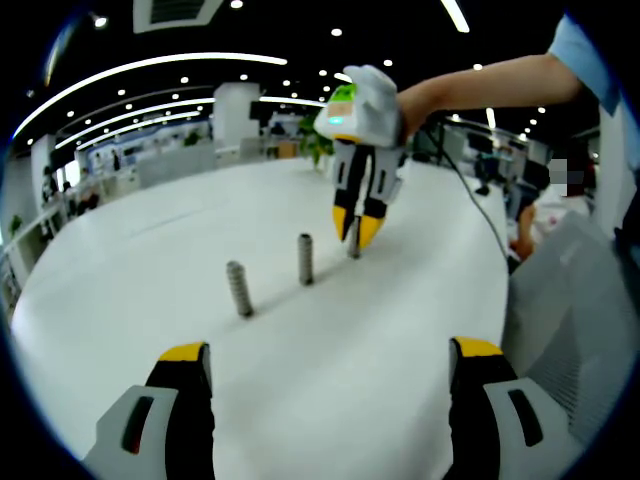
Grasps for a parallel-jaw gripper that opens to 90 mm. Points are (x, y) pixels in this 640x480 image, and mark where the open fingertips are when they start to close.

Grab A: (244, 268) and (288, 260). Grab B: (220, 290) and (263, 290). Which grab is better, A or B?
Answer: B

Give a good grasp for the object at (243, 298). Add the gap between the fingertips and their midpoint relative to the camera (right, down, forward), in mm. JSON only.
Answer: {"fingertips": [[212, 292], [271, 292]], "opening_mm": 56, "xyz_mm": [-75, 42, 173]}

